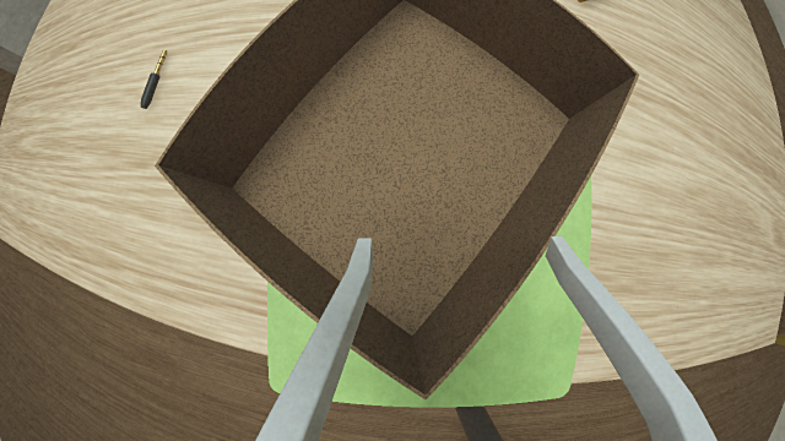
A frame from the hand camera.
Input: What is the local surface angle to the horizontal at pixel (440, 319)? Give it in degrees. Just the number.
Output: 90
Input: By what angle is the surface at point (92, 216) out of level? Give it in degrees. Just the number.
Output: 0
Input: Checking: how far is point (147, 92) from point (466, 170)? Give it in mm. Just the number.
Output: 313
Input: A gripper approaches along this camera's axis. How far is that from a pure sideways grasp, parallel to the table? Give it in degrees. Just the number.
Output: 87
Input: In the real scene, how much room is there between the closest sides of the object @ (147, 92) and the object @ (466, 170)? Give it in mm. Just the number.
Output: 141
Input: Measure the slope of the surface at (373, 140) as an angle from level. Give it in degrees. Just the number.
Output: 0
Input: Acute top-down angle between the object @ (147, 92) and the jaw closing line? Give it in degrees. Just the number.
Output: 79
